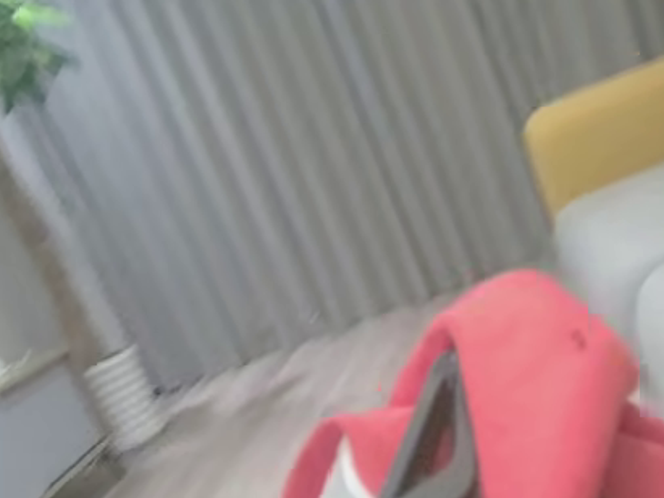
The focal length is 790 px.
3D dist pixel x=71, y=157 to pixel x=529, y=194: 207 cm.
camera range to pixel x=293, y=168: 373 cm.
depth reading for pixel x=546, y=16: 346 cm.
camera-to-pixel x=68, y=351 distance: 286 cm.
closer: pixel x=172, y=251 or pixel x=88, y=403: Pixel x=88, y=403.
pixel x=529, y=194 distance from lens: 356 cm.
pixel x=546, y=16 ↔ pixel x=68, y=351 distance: 236 cm.
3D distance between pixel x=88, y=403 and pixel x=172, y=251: 116 cm.
